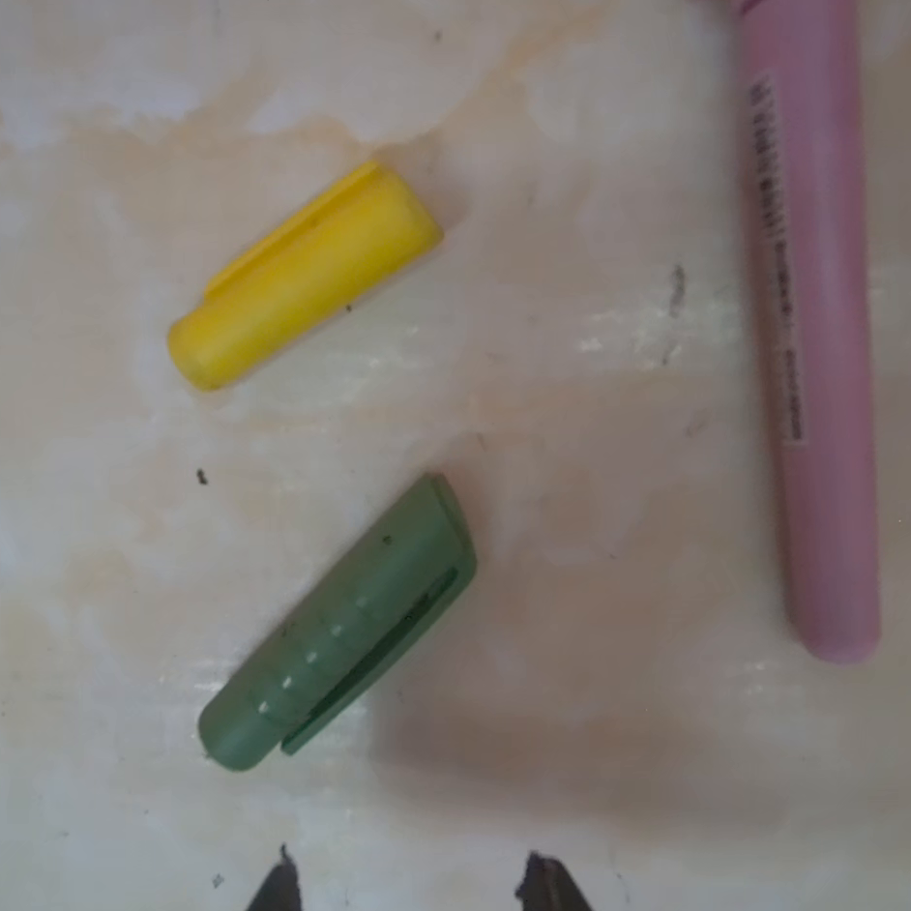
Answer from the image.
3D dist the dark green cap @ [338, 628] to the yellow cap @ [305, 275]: 0.049 metres.
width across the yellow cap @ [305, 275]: 0.015 metres.
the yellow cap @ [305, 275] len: 0.041 metres.
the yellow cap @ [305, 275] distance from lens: 0.090 metres.
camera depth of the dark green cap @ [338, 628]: 0.101 metres.
